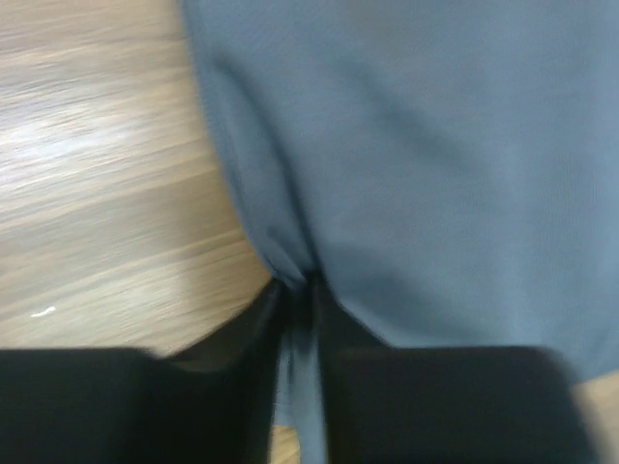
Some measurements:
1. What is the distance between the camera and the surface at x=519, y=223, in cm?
I'd estimate 17.0 cm.
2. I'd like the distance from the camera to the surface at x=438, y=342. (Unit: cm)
The depth is 18.1 cm.
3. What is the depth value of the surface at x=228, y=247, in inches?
5.7 in, roughly.
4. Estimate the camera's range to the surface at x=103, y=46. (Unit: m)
0.115 m, roughly.
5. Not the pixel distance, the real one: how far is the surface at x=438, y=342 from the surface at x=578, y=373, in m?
~0.098 m
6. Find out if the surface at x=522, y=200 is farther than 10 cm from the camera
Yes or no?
Yes
